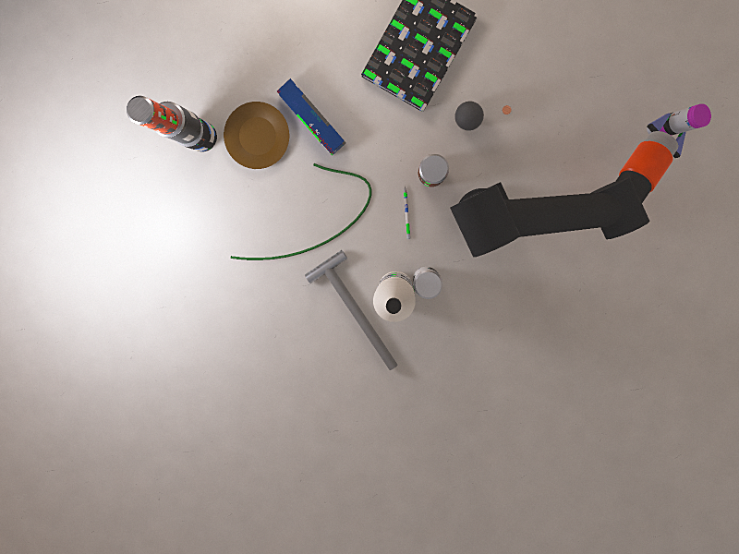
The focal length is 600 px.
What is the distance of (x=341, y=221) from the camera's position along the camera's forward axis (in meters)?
1.48

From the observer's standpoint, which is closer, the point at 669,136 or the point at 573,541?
the point at 669,136

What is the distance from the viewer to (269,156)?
4.811ft

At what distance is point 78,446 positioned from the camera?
1573 millimetres

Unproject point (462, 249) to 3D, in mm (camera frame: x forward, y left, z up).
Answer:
(1470, -226, 66)

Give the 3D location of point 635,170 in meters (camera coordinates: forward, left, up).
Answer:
(1.182, -0.521, 0.209)

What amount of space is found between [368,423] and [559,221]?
73.3 cm

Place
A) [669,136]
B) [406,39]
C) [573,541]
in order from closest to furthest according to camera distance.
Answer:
[669,136] < [406,39] < [573,541]

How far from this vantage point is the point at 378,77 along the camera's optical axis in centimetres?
141.9

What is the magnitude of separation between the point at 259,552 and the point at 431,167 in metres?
1.08

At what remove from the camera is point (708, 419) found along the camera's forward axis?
147.1 cm

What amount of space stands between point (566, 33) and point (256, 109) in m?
0.76

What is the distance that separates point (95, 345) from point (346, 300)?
0.66 meters

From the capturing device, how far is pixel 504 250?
4.802 feet

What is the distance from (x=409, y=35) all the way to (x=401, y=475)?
1076 millimetres

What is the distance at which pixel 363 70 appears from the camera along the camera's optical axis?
1420 millimetres

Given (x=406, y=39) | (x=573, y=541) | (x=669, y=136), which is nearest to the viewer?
(x=669, y=136)

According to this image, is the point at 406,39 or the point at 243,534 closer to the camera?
the point at 406,39

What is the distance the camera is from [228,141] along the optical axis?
4.809 ft

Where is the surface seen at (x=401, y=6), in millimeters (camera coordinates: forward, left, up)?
(1401, -74, 630)

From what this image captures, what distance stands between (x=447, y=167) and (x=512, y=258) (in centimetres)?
29.3

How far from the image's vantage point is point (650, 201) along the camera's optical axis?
143.3cm

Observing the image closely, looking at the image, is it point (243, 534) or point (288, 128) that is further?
point (243, 534)
